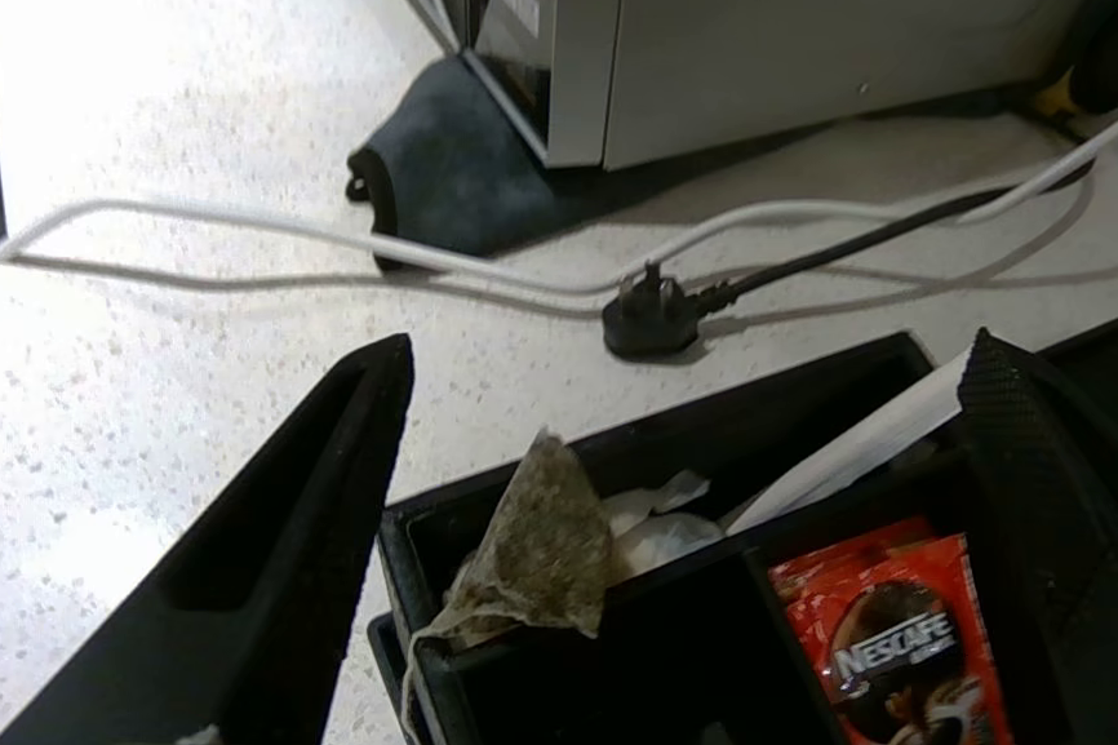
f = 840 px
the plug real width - 39 millimeters.
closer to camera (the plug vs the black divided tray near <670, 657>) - The black divided tray.
